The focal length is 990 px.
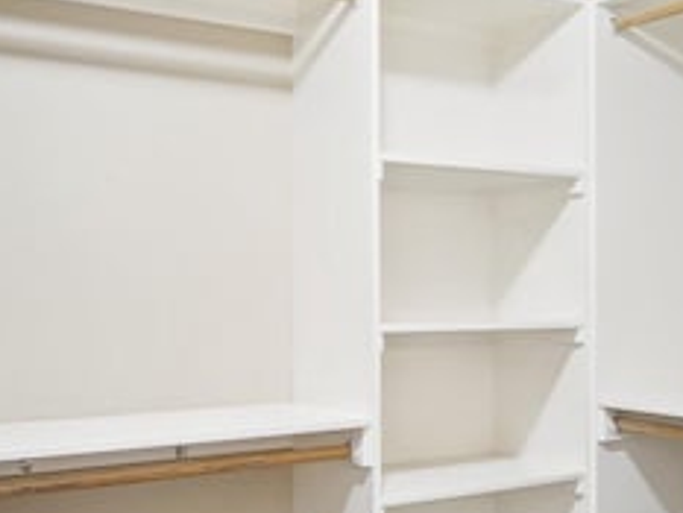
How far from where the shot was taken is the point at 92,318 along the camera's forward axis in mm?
2253

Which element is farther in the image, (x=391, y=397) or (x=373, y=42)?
(x=391, y=397)

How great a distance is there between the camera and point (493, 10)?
8.40ft

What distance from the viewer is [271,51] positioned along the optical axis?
8.15ft

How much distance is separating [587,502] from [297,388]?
0.78m

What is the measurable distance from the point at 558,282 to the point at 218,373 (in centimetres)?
90

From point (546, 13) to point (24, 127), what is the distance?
1307 millimetres

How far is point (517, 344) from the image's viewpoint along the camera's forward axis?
2.69 m

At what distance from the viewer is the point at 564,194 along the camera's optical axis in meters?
2.53

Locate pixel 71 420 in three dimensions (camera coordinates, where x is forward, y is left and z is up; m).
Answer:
(2.19, 0.58, -0.36)

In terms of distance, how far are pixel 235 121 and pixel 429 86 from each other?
582 mm

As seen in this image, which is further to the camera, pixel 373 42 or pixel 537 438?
pixel 537 438

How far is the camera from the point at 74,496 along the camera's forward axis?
2.21m

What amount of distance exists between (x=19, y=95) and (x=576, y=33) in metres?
1.34

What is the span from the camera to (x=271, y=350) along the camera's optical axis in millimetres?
2442

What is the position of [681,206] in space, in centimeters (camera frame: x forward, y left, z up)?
(262, -92, 13)

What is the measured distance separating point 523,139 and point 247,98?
779 mm

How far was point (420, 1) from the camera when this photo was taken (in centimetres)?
248

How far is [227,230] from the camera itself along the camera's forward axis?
2.42 metres

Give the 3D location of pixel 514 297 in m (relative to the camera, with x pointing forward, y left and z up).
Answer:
(2.69, -0.48, -0.11)
